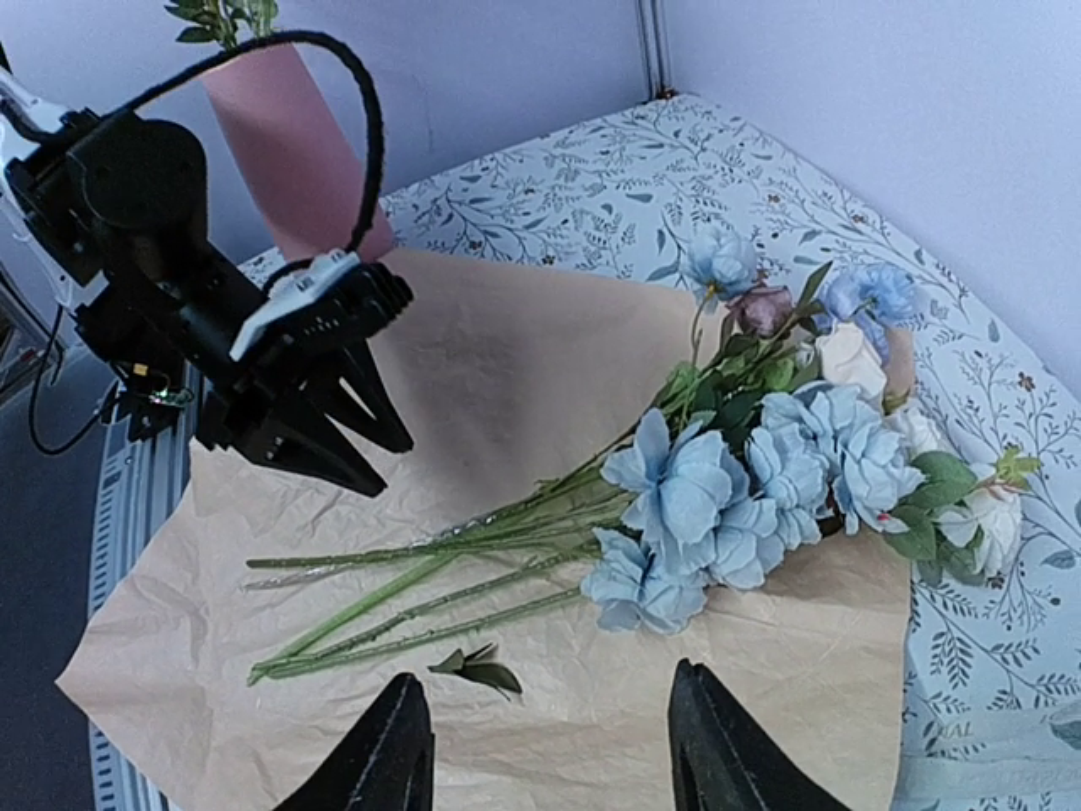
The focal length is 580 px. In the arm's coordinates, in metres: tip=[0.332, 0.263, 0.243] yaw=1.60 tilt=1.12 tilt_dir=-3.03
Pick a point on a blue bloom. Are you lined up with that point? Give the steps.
Blue bloom: pixel (632, 592)
Spot straight below the gripper: (623, 756)
Offset right in the picture ≈ 0.011 m
Offset up in the picture ≈ 0.088 m
Picture right, in the arm's axes = (cos(yaw), sin(yaw)) = (cos(1.60), sin(1.60)) = (-0.029, 1.000)
Picture up, in the arm's axes = (-sin(yaw), cos(yaw)) = (-1.000, -0.029)
Move = offset right * picture right + offset up * picture up = 0.011 * (-0.029, 1.000) + 0.088 * (-1.000, -0.029) = (-0.088, 0.008) m
Target = tip + move = (0.332, 0.263) + (-0.088, 0.008) = (0.244, 0.271) m
Distance to move = sqrt((-0.088)^2 + 0.008^2) = 0.088 m
Lined up (within 0.02 m)? 0.088 >= 0.02, so no
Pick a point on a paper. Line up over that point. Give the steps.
Paper: pixel (516, 367)
Spot straight below the gripper: (623, 756)
Offset right in the picture ≈ -0.063 m
Offset up in the picture ≈ 0.292 m
Picture right, in the arm's axes = (cos(yaw), sin(yaw)) = (cos(1.60), sin(1.60)) = (-0.029, 1.000)
Picture up, in the arm's axes = (-sin(yaw), cos(yaw)) = (-1.000, -0.029)
Move = offset right * picture right + offset up * picture up = -0.063 * (-0.029, 1.000) + 0.292 * (-1.000, -0.029) = (-0.290, -0.071) m
Target = tip + move = (0.332, 0.263) + (-0.290, -0.071) = (0.042, 0.192) m
Distance to move = sqrt((-0.290)^2 + (-0.071)^2) = 0.299 m
Lined up to begin with (within 0.02 m)? 0.299 >= 0.02, so no
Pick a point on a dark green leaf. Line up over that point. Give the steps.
Dark green leaf: pixel (820, 274)
Spot straight below the gripper: (623, 756)
Offset right in the picture ≈ 0.167 m
Offset up in the picture ≈ 0.273 m
Picture right, in the arm's axes = (cos(yaw), sin(yaw)) = (cos(1.60), sin(1.60)) = (-0.029, 1.000)
Picture up, in the arm's axes = (-sin(yaw), cos(yaw)) = (-1.000, -0.029)
Move = offset right * picture right + offset up * picture up = 0.167 * (-0.029, 1.000) + 0.273 * (-1.000, -0.029) = (-0.278, 0.159) m
Target = tip + move = (0.332, 0.263) + (-0.278, 0.159) = (0.054, 0.422) m
Distance to move = sqrt((-0.278)^2 + 0.159^2) = 0.320 m
Lined up to begin with (within 0.02 m)? 0.320 >= 0.02, so no
